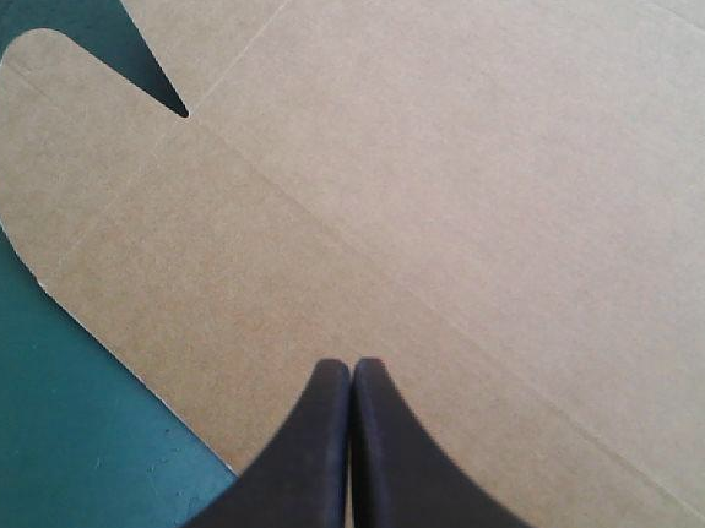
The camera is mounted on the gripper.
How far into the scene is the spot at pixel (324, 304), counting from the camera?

10.1in

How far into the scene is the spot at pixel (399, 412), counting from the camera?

3.8in

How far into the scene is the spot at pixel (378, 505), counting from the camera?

2.9in

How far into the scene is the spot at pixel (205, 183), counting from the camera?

11.0in

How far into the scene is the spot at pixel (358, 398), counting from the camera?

4.0in

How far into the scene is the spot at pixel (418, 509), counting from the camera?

2.8in

